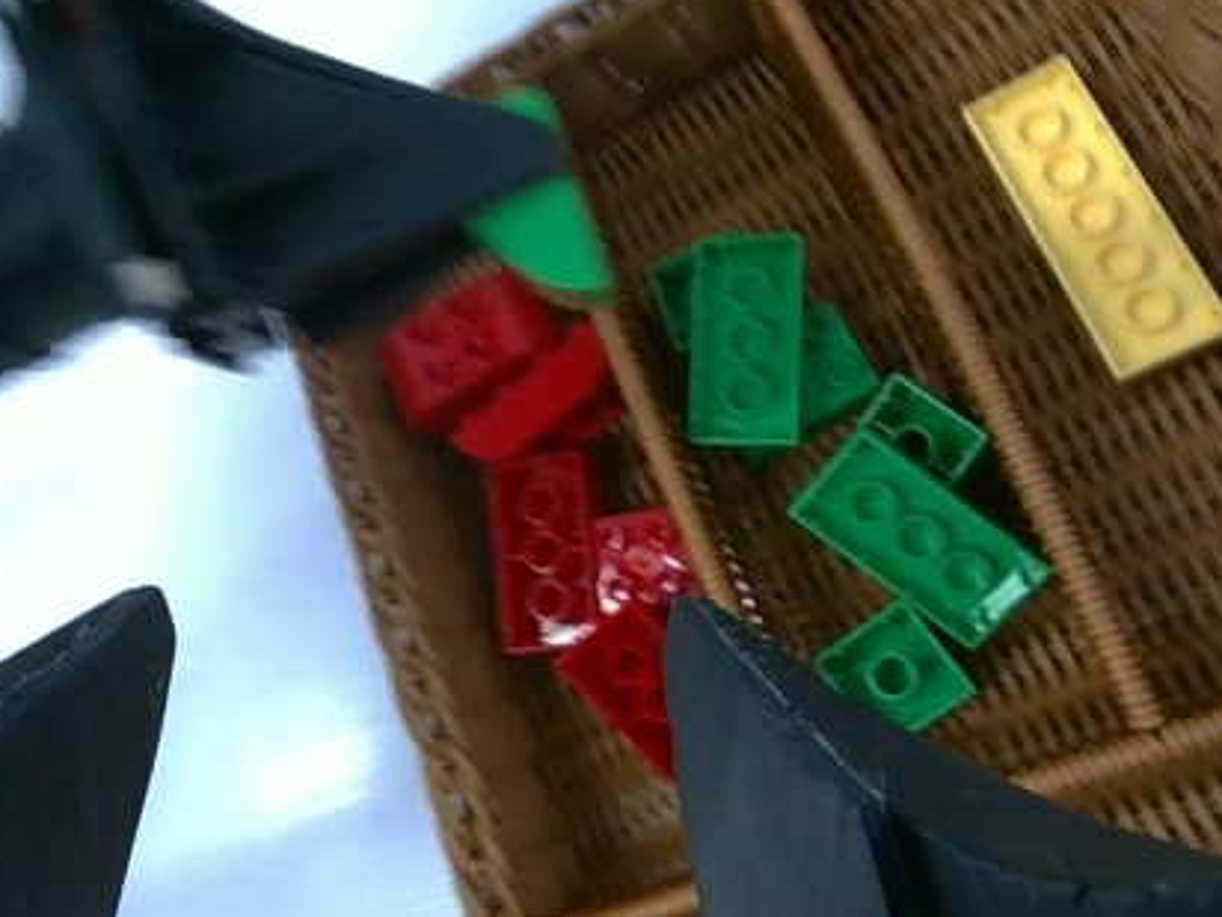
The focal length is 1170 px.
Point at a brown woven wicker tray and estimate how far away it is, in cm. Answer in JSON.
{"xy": [829, 108], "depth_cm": 33.5}
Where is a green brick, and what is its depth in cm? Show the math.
Location: (888, 666)
Edge pixels: (860, 629), (931, 724)
Span in the image = √((931 - 860)² + (724 - 629)²) = 119 px
True span ≈ 3.2 cm
Distance = focal length × true span / span in the image = 1170 × 3.2 / 119 = 31.5 cm
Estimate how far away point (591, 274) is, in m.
0.256
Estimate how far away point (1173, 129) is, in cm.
33.9
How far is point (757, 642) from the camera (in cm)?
12.4
